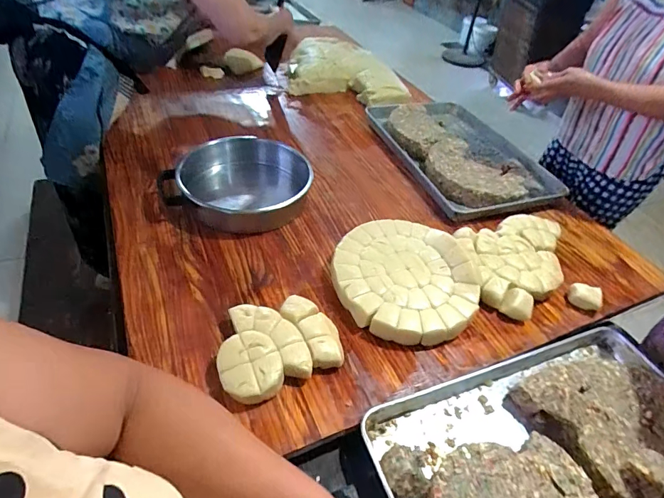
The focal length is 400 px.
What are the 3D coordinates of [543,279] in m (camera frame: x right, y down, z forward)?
(0.461, 0.066, 0.874)

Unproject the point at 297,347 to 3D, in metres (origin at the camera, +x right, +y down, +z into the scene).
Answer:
(-0.059, 0.171, 0.696)

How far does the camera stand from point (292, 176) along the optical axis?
1.13 metres

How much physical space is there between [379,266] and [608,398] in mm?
471

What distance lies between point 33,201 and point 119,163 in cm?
162.4

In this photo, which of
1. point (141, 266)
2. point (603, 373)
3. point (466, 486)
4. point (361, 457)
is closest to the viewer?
point (466, 486)

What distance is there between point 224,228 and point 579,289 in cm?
81.9

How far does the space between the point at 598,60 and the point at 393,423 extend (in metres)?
1.13

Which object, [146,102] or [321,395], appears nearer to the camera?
[321,395]

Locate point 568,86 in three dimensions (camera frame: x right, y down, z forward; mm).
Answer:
(607, -417, 1029)

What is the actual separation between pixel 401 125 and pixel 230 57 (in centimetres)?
84.3

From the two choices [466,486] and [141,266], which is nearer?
[466,486]

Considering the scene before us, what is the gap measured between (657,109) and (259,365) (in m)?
1.12

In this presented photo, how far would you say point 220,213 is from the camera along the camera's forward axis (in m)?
0.94

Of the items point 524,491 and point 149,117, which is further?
point 149,117

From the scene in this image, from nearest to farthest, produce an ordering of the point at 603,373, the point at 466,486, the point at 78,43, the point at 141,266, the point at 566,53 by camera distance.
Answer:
the point at 466,486 < the point at 603,373 < the point at 141,266 < the point at 78,43 < the point at 566,53

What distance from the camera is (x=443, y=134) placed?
1329mm

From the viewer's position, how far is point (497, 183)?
112.4cm

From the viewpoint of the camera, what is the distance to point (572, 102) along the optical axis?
1.23 meters

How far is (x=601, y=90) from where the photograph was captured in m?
1.02

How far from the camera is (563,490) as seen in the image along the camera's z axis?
590 millimetres

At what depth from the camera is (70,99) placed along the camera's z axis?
41.37 inches

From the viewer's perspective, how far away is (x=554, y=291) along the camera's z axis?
0.88m
